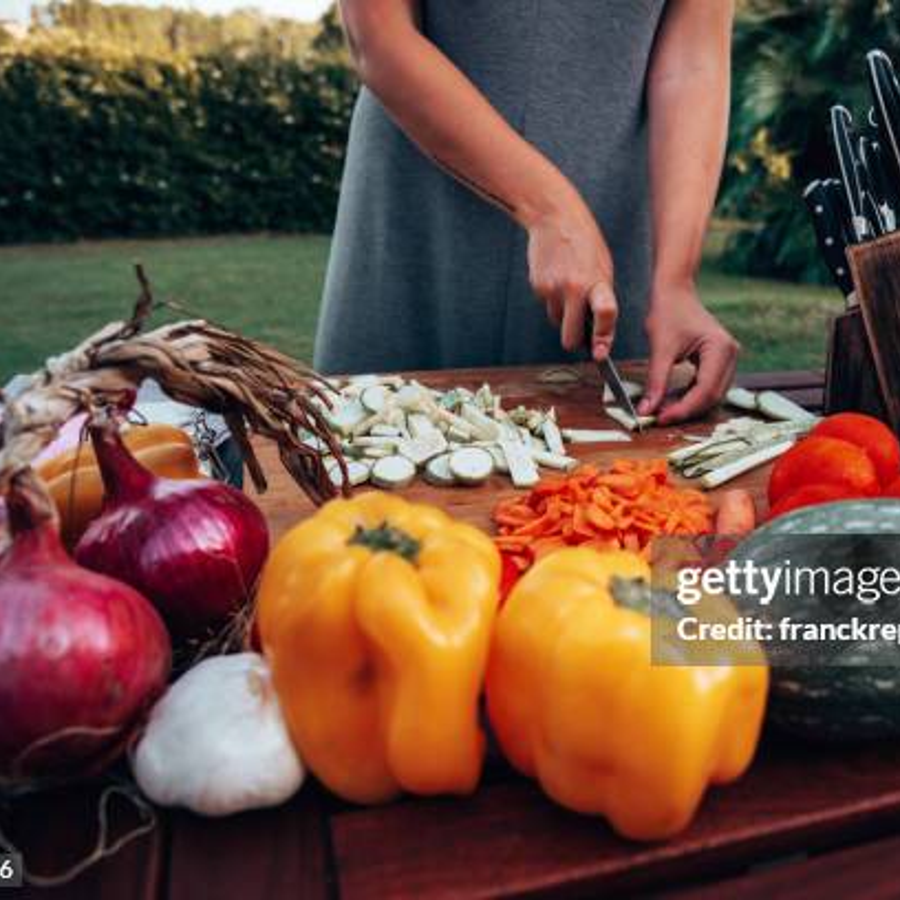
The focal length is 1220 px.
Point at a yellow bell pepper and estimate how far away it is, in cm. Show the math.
Pixel: (382, 645)
Opposite edges: (369, 495), (395, 795)
Apparent span = √((395 - 369)² + (795 - 495)²) = 301 px
True span ≈ 11.3 cm
Depth = focal length · true span / apparent span = 1220 · 11.3 / 301 = 45.8 cm
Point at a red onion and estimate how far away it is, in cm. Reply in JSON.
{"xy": [29, 660], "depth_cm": 42.5}
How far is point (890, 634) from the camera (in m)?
0.482
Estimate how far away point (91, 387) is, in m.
0.490
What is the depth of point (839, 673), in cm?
47.1
